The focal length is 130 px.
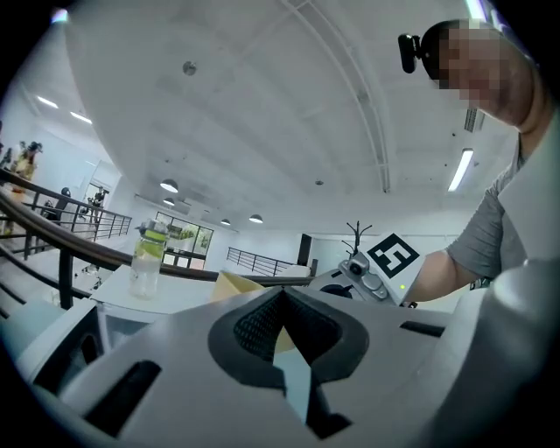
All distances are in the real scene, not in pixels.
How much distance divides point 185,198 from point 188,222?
1555 millimetres

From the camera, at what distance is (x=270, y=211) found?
6183mm

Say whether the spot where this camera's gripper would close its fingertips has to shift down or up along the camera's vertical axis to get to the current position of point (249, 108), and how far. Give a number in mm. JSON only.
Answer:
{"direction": "up", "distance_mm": 2315}

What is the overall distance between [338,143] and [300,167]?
4.271ft

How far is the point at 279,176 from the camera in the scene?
416.9 cm

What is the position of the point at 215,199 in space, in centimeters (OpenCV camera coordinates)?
(-324.5, -114.9, 613.9)

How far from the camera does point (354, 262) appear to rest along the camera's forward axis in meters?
0.16

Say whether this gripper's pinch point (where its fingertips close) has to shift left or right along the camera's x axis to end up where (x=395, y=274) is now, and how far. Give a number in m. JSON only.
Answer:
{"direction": "right", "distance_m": 0.128}

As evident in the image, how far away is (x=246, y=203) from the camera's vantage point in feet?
20.26

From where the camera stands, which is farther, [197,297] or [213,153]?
[213,153]

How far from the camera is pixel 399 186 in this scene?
298.1 cm

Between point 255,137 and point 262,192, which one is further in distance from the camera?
point 262,192

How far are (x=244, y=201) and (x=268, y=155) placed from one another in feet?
10.51

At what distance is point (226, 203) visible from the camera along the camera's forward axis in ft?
20.96

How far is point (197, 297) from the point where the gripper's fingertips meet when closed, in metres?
0.38

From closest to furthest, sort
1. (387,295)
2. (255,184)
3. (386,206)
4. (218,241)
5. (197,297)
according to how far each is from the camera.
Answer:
(387,295) → (197,297) → (386,206) → (255,184) → (218,241)

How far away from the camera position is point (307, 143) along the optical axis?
8.982 feet

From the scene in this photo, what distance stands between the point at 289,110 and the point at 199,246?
7.38 meters

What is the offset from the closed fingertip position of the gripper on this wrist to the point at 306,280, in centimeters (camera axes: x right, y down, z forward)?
(25.0, 53.4, 114.4)

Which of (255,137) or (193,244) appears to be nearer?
(255,137)

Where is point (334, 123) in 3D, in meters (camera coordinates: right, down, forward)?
(1.025, -1.885, 2.087)

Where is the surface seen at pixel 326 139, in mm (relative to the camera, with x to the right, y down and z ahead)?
(990, -1792, 2512)

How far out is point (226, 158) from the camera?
11.930 ft

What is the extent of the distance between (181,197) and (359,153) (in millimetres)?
7283

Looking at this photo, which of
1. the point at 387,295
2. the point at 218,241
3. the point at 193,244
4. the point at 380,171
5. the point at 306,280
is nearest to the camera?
the point at 387,295

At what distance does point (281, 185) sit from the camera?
181.84 inches

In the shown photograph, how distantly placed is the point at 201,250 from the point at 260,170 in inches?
220.96
